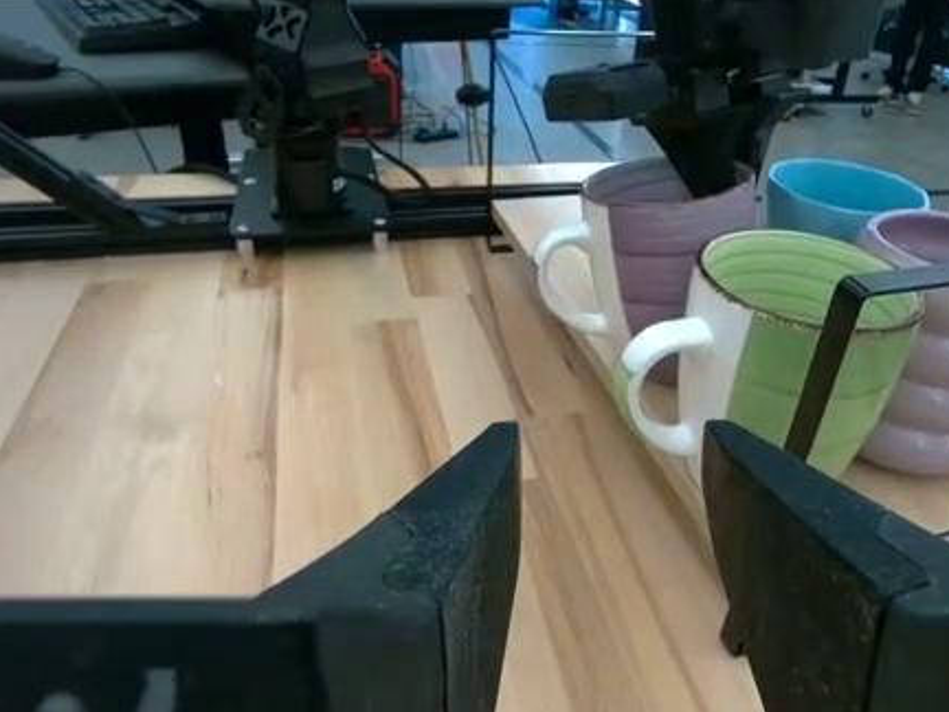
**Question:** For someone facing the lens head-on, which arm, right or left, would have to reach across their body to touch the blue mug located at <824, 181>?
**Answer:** right

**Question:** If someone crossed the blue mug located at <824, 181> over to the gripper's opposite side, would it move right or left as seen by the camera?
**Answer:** left

